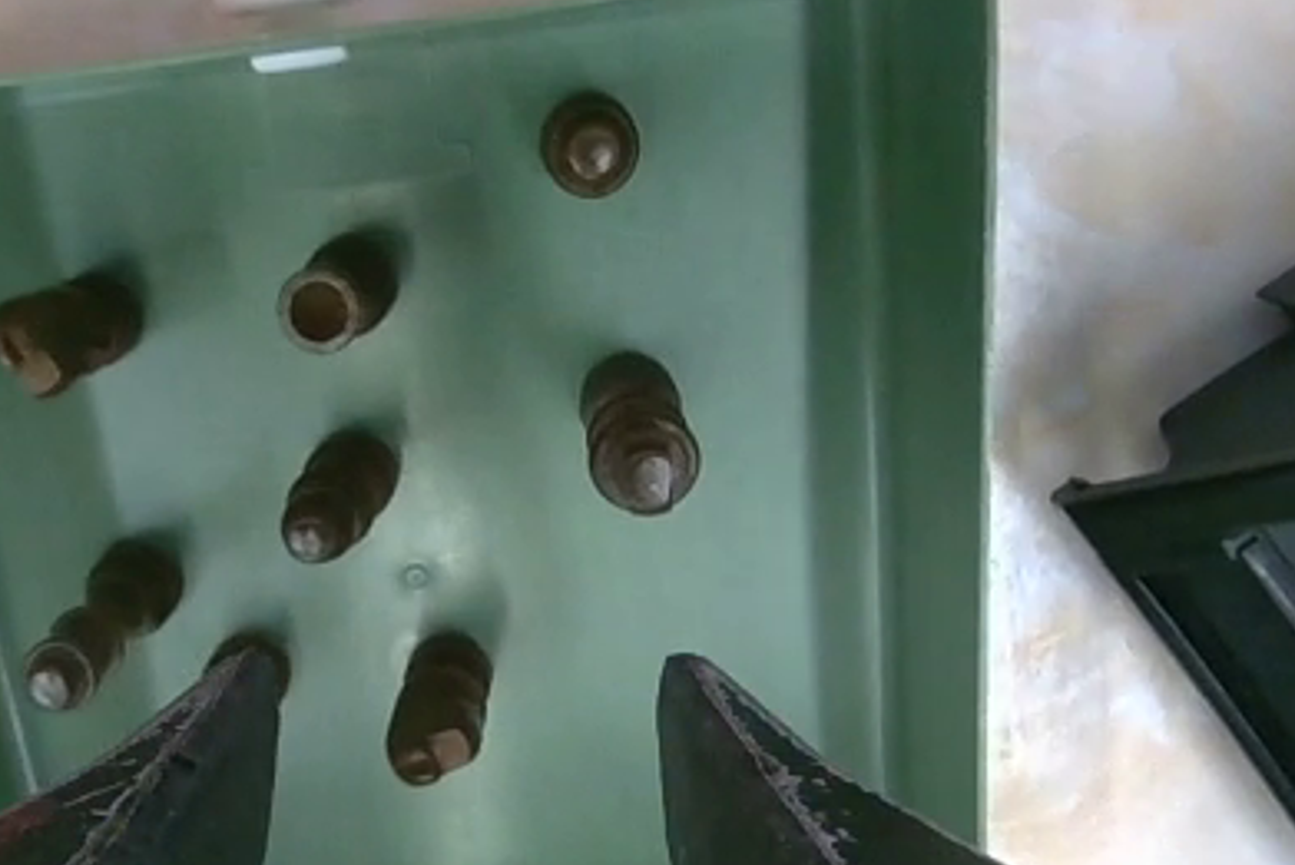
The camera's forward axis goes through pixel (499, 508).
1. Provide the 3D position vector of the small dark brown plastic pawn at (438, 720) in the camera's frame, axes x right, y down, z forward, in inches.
(-0.4, 1.4, 8.7)
